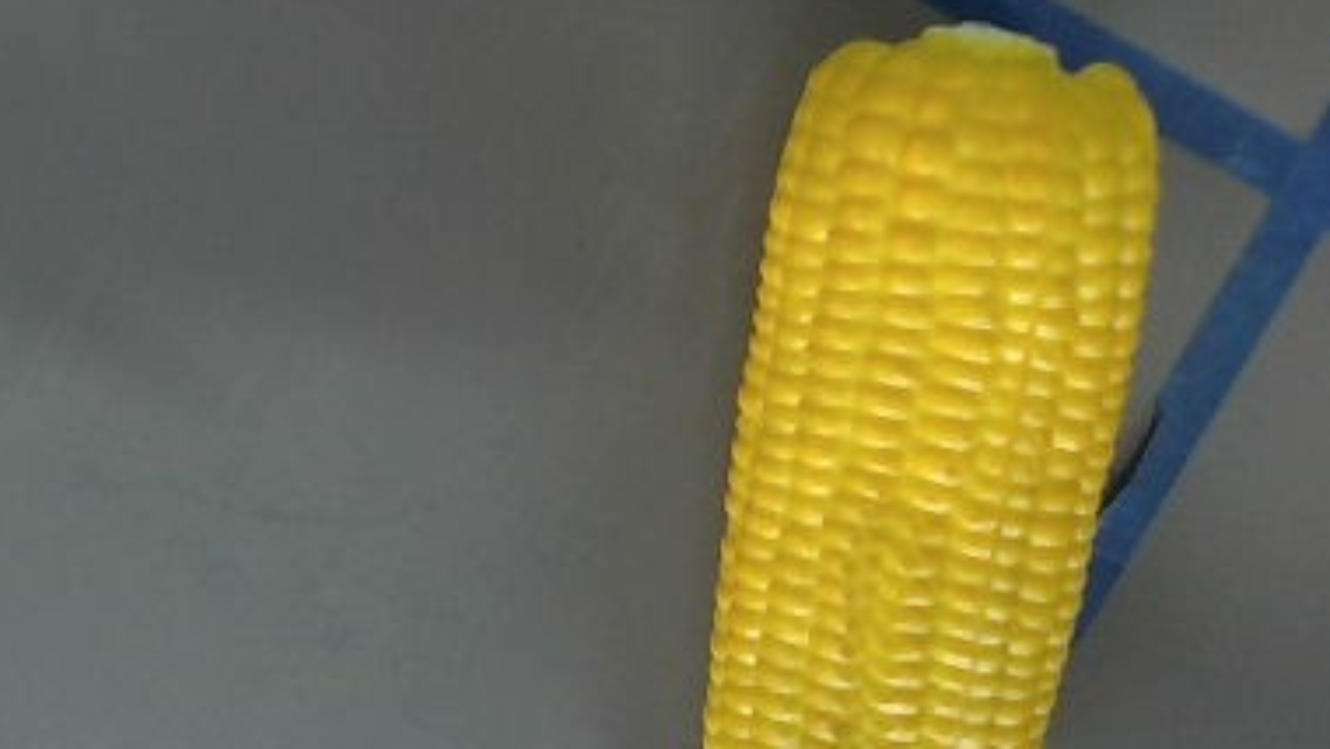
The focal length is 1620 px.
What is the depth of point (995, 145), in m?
0.209
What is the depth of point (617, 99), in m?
0.249
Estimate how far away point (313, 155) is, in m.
0.249
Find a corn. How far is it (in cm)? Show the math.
Position in the image: (964, 201)
Endpoints: (723, 568), (1072, 625)
Apparent size = sqrt((1072 - 723)^2 + (625 - 568)^2) = 354 px
True size: about 4.8 cm
Depth = focal length * true size / apparent size = 1620 * 4.8 / 354 = 22.0 cm
